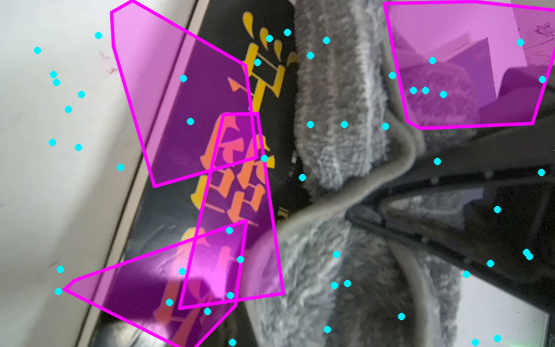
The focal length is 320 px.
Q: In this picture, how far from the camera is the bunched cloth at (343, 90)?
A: 11.2 cm
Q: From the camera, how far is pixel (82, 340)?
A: 7.8 cm
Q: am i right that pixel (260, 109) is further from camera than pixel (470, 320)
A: No
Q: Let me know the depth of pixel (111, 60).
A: 8.1 cm
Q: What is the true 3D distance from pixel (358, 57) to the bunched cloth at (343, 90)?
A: 1.1 cm
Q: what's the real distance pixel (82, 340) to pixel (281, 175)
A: 7.6 cm
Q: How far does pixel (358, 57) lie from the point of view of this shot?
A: 10.9 cm
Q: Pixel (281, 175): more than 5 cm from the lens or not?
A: Yes
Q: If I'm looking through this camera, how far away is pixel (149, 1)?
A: 8.9 cm
